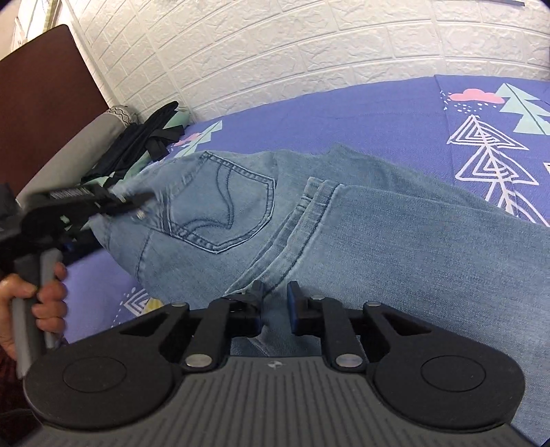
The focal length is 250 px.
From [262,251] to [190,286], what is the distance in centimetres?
5.7

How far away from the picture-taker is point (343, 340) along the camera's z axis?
2.53 inches

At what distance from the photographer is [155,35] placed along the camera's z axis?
0.511m

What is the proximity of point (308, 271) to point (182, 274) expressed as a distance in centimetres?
9.4

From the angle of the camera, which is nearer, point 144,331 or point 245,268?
point 144,331

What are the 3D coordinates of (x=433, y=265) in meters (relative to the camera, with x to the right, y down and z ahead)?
(0.082, 0.022, 0.110)

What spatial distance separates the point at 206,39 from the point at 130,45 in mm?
307

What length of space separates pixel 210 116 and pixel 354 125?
1.687ft

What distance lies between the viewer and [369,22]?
342 millimetres

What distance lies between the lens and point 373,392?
0.044m

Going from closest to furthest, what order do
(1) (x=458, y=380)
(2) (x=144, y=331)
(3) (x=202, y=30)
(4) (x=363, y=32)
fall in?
(1) (x=458, y=380), (2) (x=144, y=331), (4) (x=363, y=32), (3) (x=202, y=30)

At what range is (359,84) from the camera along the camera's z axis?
412mm

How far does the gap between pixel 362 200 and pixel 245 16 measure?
52.2 cm

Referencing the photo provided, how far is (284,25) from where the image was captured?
1.352ft

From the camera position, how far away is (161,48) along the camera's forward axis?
1.791 feet

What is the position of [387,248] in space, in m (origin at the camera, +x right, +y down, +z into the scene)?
(0.063, 0.014, 0.131)

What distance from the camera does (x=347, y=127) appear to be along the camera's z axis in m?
0.303

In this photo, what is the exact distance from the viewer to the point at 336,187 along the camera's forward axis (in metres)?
0.173

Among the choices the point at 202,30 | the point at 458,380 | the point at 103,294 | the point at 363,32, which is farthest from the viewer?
the point at 202,30

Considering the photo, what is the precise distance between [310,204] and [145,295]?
190mm

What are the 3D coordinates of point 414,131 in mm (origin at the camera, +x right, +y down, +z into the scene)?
(157, -102, 240)

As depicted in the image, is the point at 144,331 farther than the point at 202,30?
No

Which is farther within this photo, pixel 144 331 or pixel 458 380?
pixel 144 331
